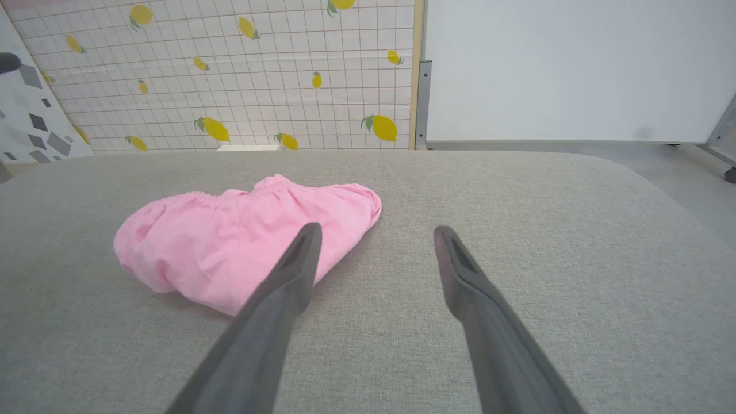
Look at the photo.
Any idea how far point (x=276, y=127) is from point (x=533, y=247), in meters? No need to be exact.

Around 0.89m

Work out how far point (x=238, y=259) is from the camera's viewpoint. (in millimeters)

Around 210mm

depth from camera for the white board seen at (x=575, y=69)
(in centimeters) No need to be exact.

Around 94cm

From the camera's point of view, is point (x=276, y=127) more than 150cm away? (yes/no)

No

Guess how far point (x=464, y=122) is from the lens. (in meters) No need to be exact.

Around 1.08m

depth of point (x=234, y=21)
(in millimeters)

Around 778mm

